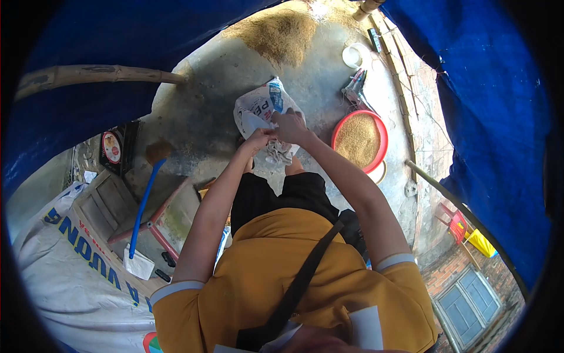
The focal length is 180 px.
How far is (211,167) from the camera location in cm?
121.0

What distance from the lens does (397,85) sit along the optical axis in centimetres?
107.8

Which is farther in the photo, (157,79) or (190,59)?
(190,59)

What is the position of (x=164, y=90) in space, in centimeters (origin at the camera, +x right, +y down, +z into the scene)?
(-79.2, -58.6, 95.2)

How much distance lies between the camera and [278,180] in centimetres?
127.5

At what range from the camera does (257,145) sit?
0.476 m

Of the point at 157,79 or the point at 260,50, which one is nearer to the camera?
the point at 157,79

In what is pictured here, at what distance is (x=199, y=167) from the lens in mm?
1203

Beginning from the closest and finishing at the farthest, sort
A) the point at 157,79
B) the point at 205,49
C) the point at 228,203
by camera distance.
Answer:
the point at 228,203 < the point at 157,79 < the point at 205,49

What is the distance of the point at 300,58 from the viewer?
96.1 cm

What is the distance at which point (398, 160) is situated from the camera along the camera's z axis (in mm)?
1352

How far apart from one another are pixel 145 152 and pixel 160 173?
0.696ft

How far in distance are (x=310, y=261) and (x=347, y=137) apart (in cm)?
102.4

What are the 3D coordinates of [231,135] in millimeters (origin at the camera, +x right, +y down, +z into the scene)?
(-328, -265, 1156)

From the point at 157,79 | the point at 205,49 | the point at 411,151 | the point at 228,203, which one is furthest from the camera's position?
the point at 411,151

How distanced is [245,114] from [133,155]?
111.7cm

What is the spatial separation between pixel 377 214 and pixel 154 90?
1250 mm

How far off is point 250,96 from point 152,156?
86.3cm

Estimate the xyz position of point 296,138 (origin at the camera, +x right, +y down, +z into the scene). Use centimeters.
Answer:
(3.8, -8.7, 41.2)

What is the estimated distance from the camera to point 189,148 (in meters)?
1.143

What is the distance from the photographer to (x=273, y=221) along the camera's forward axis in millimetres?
365

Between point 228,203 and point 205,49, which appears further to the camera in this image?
point 205,49

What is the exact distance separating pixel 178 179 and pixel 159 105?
576 millimetres
